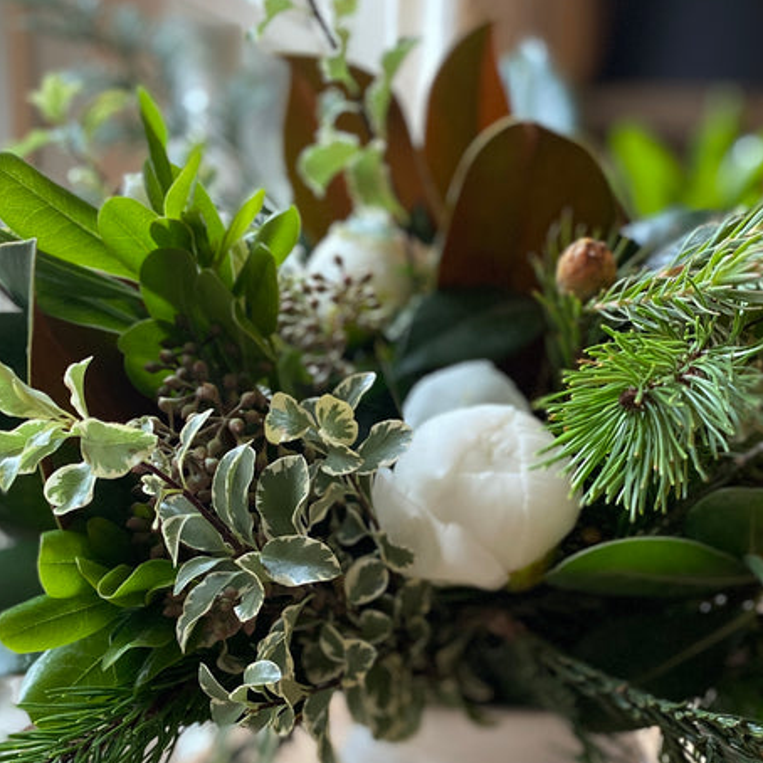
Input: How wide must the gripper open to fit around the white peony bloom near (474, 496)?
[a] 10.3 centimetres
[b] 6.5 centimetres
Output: [b] 6.5 centimetres
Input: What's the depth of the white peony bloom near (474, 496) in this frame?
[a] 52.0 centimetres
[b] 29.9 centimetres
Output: [a] 52.0 centimetres
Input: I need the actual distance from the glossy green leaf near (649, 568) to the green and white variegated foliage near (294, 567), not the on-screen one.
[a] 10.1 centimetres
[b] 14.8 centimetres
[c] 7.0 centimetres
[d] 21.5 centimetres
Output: [b] 14.8 centimetres
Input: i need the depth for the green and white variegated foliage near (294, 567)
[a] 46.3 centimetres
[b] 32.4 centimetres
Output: [a] 46.3 centimetres
